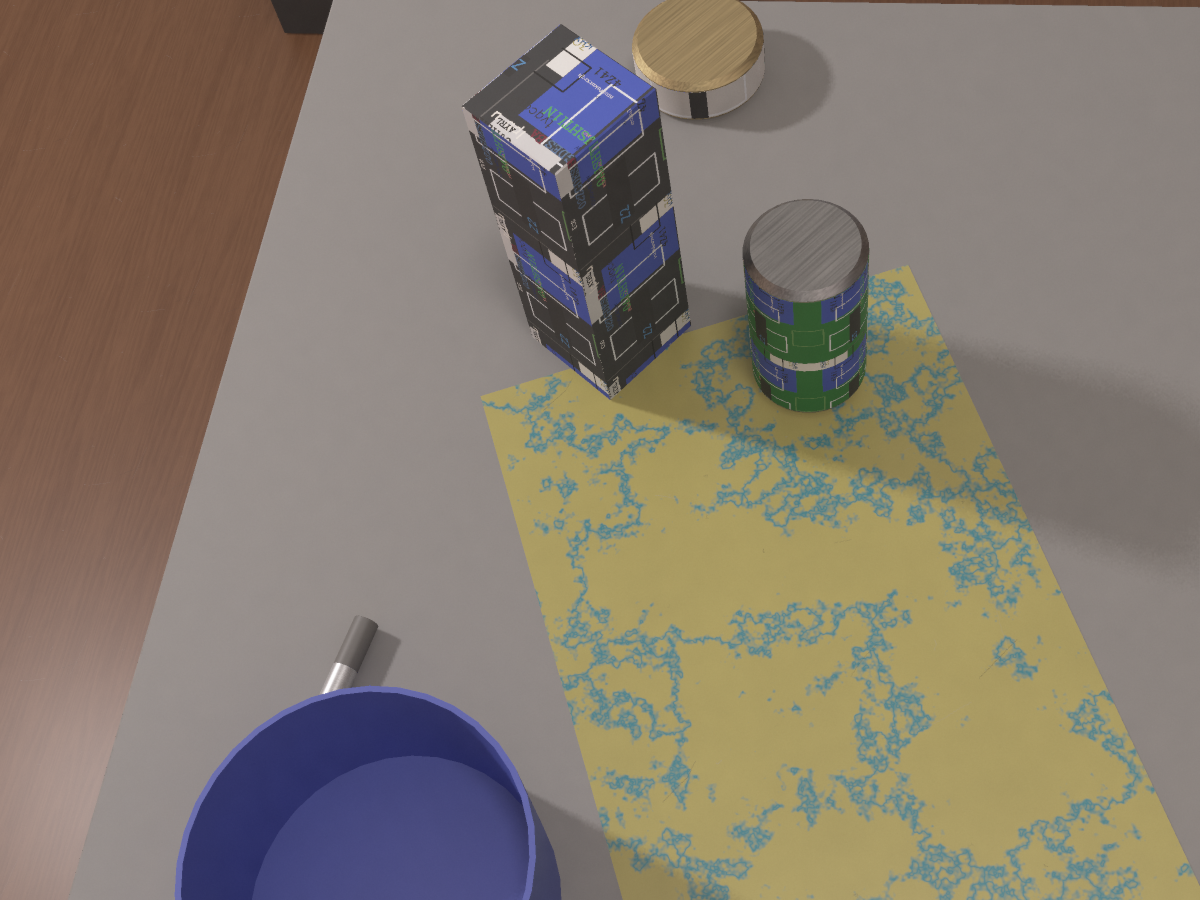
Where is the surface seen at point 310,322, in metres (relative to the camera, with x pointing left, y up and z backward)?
(0.182, 0.080, -1.008)

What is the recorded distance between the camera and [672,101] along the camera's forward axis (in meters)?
1.031

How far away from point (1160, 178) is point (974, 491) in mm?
245

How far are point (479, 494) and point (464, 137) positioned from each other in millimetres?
268

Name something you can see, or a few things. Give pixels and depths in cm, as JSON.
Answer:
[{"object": "box", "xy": [583, 206], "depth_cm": 80.1}, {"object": "can", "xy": [700, 56], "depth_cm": 102.5}]

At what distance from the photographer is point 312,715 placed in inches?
31.11

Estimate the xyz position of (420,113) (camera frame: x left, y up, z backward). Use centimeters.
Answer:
(12.1, 22.6, -107.9)

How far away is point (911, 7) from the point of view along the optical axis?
1.068 metres

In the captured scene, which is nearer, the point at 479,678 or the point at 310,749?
the point at 310,749

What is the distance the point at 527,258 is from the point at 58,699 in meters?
1.243

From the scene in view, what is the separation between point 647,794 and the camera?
2.734ft

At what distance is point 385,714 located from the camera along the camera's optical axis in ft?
2.640

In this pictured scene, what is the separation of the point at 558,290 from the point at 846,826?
32.2 cm

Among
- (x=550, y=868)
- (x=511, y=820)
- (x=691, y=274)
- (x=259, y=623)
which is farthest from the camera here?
(x=691, y=274)

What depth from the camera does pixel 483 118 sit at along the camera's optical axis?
78.9cm

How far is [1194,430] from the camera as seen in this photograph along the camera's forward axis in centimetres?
89.3

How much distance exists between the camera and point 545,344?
0.970 metres

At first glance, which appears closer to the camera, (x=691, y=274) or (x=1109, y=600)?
(x=1109, y=600)
